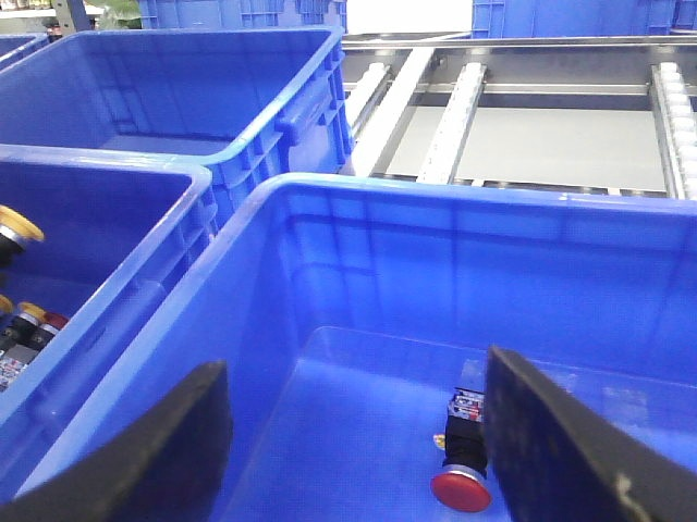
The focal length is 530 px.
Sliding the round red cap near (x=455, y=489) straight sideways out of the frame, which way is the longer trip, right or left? Left.
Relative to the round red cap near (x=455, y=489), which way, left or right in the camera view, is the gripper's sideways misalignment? Left.
